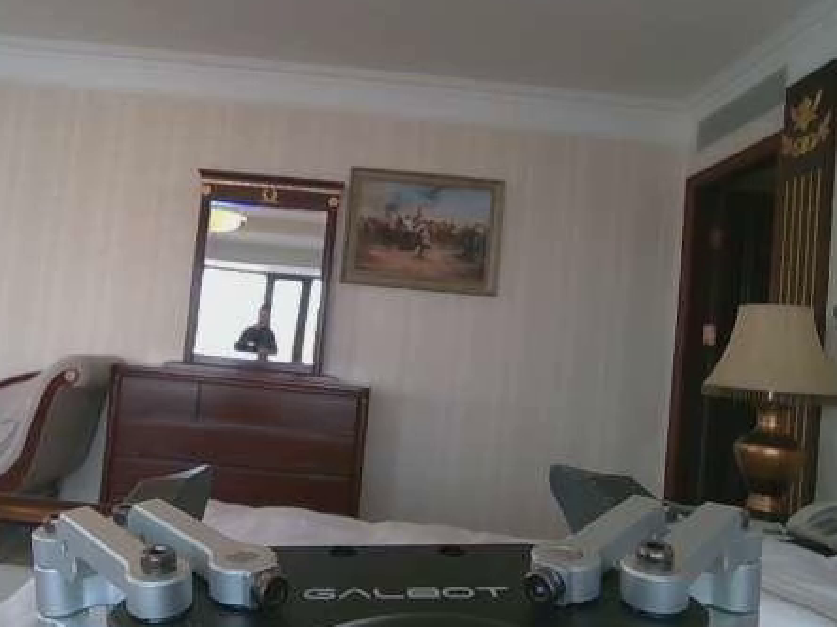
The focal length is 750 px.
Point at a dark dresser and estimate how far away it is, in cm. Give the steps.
Location: (278, 434)
Edges: (108, 431), (363, 445)
Size in the image = √((363 - 108)² + (445 - 431)²) = 255 px
True size ≈ 111.4 cm
Distance from the camera = focal length · true size / size in the image = 750 · 111.4 / 255 = 327.6 cm
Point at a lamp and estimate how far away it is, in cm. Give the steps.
Location: (777, 366)
Edges: (739, 467), (812, 310)
Size in the image = √((812 - 739)² + (467 - 310)²) = 173 px
True size ≈ 57.6 cm
Distance from the camera = focal length · true size / size in the image = 750 · 57.6 / 173 = 249.7 cm
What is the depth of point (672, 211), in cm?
380.3
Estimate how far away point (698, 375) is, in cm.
359.4
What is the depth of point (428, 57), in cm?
354.6
